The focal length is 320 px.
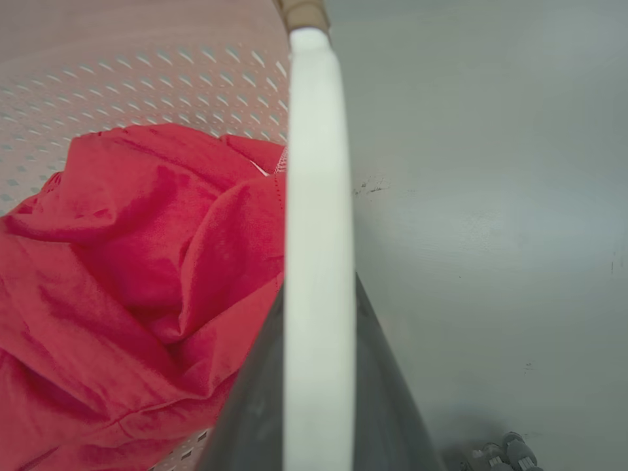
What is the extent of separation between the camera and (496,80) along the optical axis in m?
0.279

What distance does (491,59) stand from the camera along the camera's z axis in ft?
0.920

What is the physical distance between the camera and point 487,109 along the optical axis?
0.914 ft

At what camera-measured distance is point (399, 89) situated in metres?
0.293

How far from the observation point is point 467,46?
0.284 m
